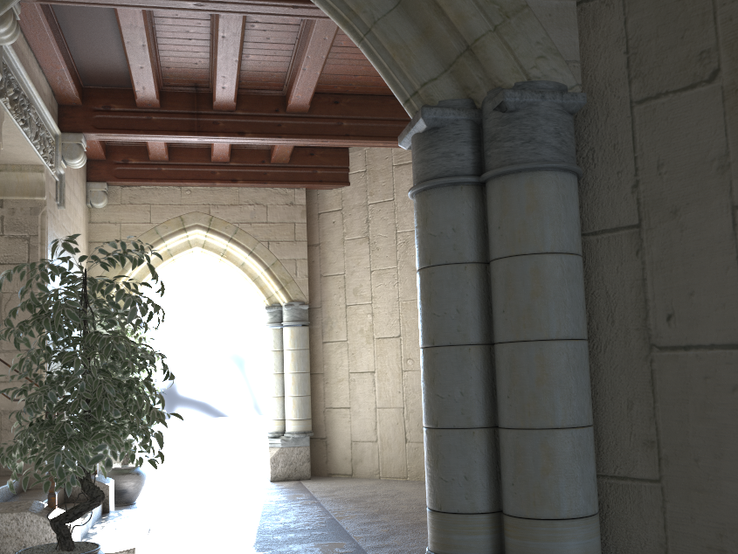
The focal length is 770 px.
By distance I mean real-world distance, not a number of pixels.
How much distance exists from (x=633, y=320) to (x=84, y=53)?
4647 mm

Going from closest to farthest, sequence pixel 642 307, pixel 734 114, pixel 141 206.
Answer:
1. pixel 734 114
2. pixel 642 307
3. pixel 141 206

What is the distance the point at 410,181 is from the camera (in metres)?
7.55

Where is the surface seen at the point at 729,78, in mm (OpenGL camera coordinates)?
(895, 492, -1948)

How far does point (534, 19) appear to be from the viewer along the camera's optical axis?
219 centimetres

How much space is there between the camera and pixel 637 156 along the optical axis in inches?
83.7

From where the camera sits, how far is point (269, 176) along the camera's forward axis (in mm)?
7783

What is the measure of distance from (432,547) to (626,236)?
3.36ft

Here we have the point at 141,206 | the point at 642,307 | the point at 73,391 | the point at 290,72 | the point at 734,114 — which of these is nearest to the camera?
the point at 734,114

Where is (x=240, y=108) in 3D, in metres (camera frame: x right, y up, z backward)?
(-1.04, 1.35, -6.28)

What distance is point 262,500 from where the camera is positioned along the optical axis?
20.8 feet

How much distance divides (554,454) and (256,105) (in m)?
4.89

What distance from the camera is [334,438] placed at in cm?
776

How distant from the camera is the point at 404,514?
5466 mm

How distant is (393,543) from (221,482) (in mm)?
3488

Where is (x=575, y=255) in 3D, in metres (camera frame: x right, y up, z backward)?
(0.56, 0.06, -2.11)

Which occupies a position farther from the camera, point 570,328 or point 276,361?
point 276,361

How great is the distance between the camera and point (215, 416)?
30.5 feet

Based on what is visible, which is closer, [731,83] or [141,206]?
[731,83]

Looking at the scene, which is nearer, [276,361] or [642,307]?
[642,307]

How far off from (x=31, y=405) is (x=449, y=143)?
196 cm

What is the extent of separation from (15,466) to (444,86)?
2.34 m

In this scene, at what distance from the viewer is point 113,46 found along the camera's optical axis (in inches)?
212
